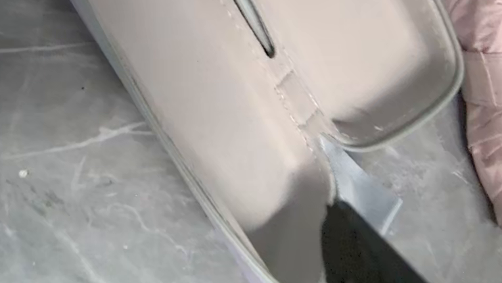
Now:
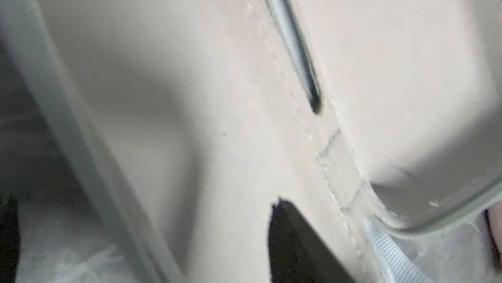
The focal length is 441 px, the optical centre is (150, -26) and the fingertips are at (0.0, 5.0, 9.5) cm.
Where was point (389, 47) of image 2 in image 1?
[329, 14]
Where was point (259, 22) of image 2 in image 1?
out of view
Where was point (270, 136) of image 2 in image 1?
[237, 71]
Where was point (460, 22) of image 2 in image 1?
out of view
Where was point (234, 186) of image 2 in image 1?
[216, 101]
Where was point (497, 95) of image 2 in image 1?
[427, 48]
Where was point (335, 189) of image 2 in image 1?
[292, 111]
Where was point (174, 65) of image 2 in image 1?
[168, 22]
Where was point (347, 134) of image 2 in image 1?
[300, 75]
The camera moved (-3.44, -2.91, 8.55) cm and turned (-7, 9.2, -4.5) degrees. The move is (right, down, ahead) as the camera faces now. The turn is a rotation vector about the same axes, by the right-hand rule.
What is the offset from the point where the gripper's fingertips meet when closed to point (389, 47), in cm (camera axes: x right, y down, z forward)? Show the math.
In image 1: (329, 14)
Lens distortion: small
With the camera's turn undone = (329, 14) rotated by (7, -9.2, 4.5) degrees = (249, -30)
Disparity in x = 249 - 389 = -140 px
Pixels from centre = 249 - 150 = 99 px
Depth = (focal length × move right - pixels from centre × move ahead) / disparity = (441 × (-3.44) - 99 × 8.55) / (-140) = (-1517.04 - 846.45) / (-140) = -2363.49 / (-140) = 16.9 cm
Right of the camera ≈ 9.2 cm
Down from the camera ≈ 2.6 cm
Offset = (right, down, depth) - fingertips = (9.2, 2.6, 16.9) - (0.0, 5.0, 9.5) = (9.2, -2.4, 7.4) cm
Between the fingers? no
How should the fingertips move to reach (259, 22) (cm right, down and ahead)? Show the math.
In image 1: out of view, so can't triangulate
Depth by eye ≈ 13.7 cm
Right of the camera = (x - centre x) × depth / focal length = (259 - 150) × 13.7 / 441 = 3.4 cm
Down from the camera = (y - centre y) × depth / focal length = (22 - (-26)) × 13.7 / 441 = 1.5 cm
Offset = (right, down, depth) - fingertips = (3.4, 1.5, 13.7) - (0.0, 5.0, 9.5) = (3.4, -3.5, 4.2) cm
Between the fingers? no
